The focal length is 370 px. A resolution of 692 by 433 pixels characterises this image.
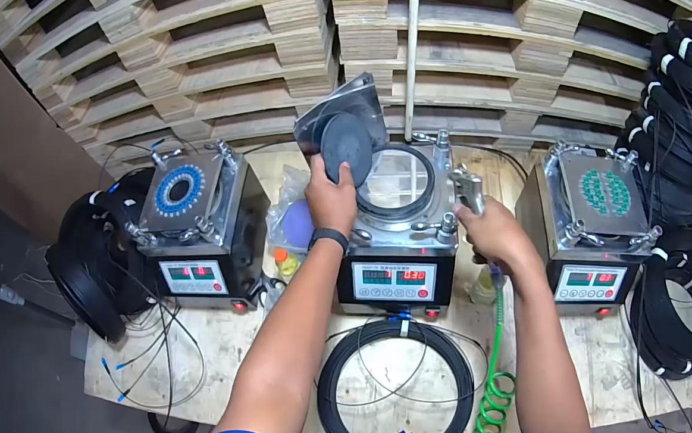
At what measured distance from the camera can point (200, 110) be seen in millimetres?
1103

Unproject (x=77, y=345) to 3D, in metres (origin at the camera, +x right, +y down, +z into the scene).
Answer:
(-1.670, 0.689, 1.692)

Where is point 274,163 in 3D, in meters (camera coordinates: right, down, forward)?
(-0.208, -0.155, 1.046)

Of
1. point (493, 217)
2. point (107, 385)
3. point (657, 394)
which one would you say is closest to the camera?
point (493, 217)

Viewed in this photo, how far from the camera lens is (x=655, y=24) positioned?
1.905 ft

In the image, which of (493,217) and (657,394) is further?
(657,394)

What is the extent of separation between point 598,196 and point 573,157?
3.93 inches

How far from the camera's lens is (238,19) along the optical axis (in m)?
0.85

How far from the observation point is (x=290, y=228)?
2.790 ft

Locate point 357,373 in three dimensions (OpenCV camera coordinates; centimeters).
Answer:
(1.9, 33.1, 73.1)

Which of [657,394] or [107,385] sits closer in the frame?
[657,394]

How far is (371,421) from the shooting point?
26.72 inches

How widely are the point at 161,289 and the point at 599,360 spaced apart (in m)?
1.04

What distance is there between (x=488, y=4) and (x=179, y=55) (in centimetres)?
83.5

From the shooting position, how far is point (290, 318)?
377 millimetres

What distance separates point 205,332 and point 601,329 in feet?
3.17

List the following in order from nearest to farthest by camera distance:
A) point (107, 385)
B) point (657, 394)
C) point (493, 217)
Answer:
point (493, 217) → point (657, 394) → point (107, 385)

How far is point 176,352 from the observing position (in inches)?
32.46

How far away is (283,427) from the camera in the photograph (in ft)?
0.92

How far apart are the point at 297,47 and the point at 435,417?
937 millimetres

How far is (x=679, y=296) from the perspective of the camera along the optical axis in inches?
26.62

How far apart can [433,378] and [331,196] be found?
17.78 inches
